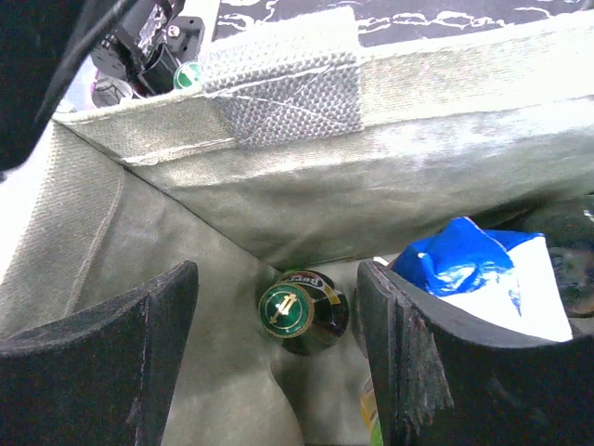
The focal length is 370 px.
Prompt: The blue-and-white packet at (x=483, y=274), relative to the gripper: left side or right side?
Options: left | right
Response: right

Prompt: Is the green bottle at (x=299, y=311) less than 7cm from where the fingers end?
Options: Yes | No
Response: Yes

